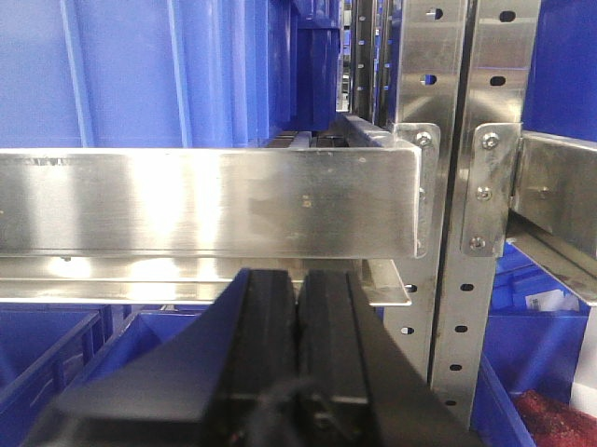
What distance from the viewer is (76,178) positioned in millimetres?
267

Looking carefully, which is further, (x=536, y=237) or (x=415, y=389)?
(x=536, y=237)

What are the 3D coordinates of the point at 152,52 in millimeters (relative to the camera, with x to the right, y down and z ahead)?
(-81, -90, 276)

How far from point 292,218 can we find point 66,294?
14.5 cm

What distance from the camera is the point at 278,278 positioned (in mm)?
107

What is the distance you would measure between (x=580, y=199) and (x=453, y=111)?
0.373 ft

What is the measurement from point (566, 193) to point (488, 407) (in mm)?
604

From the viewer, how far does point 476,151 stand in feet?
1.240

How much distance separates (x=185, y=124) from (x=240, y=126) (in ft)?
0.138

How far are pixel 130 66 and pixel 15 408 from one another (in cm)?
69.7

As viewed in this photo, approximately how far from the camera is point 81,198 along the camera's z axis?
274 mm

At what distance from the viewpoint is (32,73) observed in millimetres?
292

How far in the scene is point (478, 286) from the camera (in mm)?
409

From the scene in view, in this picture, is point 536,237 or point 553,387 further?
point 553,387

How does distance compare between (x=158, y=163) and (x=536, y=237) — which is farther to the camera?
(x=536, y=237)

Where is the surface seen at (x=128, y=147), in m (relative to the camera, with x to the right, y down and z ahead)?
(-0.096, -0.034, 0.280)

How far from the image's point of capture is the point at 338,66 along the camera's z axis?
824 mm

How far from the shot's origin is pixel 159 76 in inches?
11.15

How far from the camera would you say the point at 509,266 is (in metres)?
0.948

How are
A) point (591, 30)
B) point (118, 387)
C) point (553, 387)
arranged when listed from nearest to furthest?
point (118, 387) → point (591, 30) → point (553, 387)

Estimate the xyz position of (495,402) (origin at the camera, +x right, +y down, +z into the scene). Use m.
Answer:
(0.341, 0.329, 0.762)

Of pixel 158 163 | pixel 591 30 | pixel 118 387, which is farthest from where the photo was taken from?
pixel 591 30

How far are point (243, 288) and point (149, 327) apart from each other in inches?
37.27
